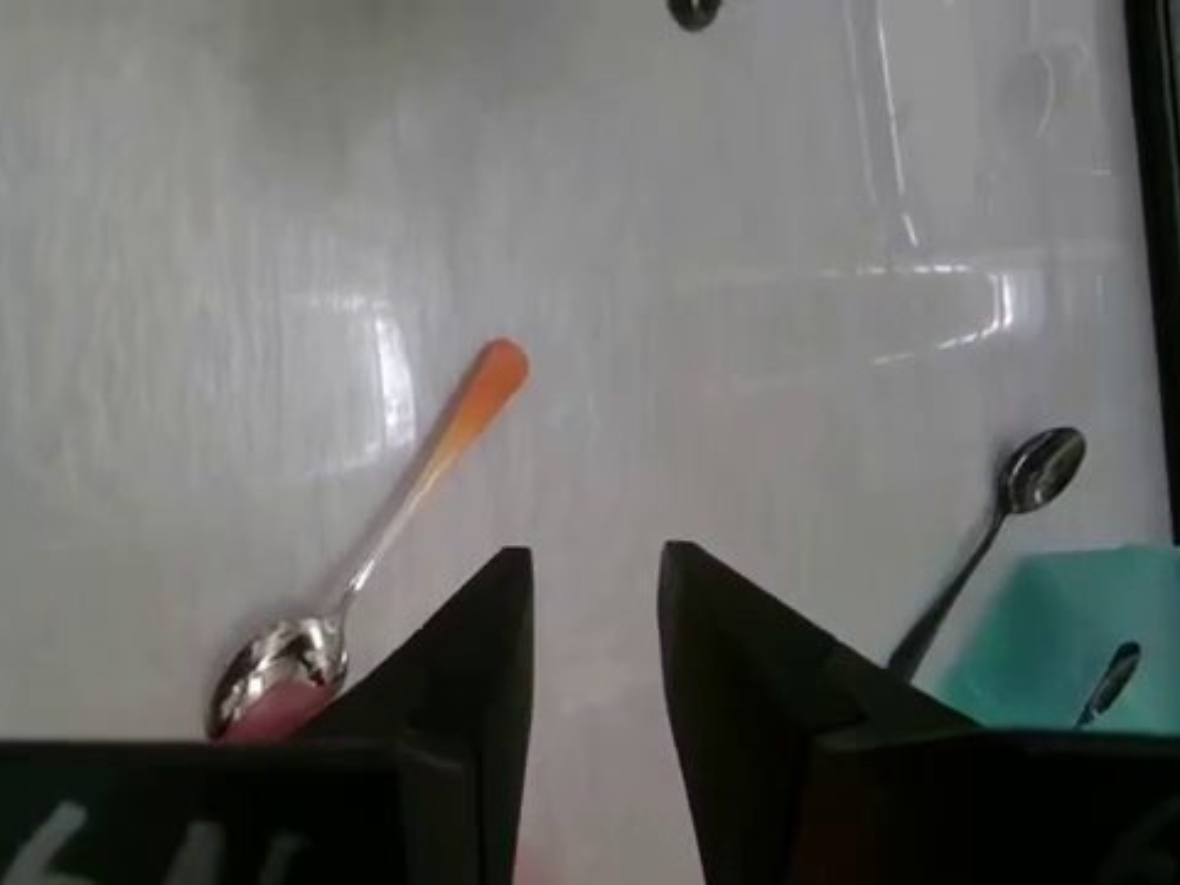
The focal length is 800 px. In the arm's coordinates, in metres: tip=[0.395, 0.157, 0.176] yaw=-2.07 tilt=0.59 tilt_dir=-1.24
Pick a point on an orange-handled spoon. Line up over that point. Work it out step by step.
Orange-handled spoon: at (392, 532)
Going straight down, the gripper lands at: (331, 530)
Offset right in the image ≈ 0.021 m
Offset up in the image ≈ 0.000 m
Image right, in the arm's axes = (cos(yaw), sin(yaw)) = (cos(-2.07), sin(-2.07)) = (-0.479, -0.878)
Image up, in the arm's axes = (-sin(yaw), cos(yaw)) = (0.878, -0.479)
Move = offset right · image right + offset up · image up = 0.021 · (-0.479, -0.878) + 0.000 · (0.878, -0.479) = (-0.010, -0.018) m
New position = tip + move = (0.395, 0.157) + (-0.010, -0.018) = (0.385, 0.139) m
Distance to move = √((-0.010)² + (-0.018)²) = 0.021 m
Lined up before moving (within 0.02 m)? 0.021 ≥ 0.02, so no
